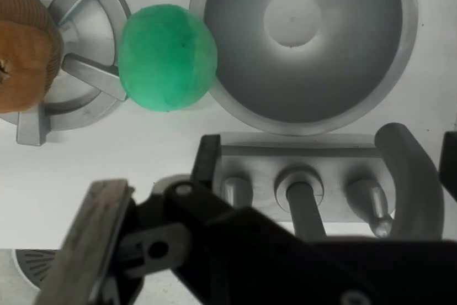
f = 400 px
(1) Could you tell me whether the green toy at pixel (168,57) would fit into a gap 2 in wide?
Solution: No
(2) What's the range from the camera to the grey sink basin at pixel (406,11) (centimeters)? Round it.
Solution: It's roughly 31 cm from the lens.
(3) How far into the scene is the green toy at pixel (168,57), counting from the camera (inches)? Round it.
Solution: About 10 in from the camera.
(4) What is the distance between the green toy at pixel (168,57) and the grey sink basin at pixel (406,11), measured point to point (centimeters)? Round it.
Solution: Somewhere around 18 cm.
